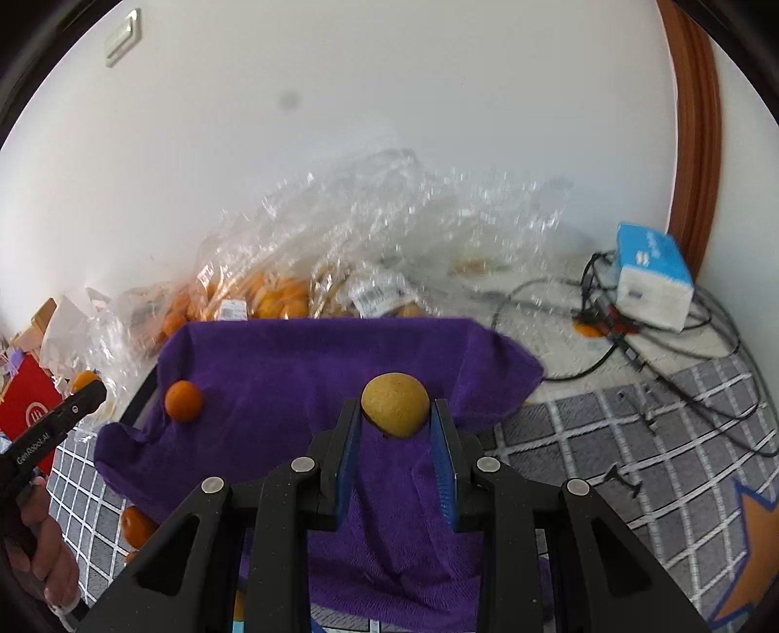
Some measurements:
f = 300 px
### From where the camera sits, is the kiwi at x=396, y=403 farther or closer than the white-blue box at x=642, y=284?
closer

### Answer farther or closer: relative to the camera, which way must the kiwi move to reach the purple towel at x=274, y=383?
farther

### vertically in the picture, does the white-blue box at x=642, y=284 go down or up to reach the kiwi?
down

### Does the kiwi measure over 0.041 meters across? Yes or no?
no

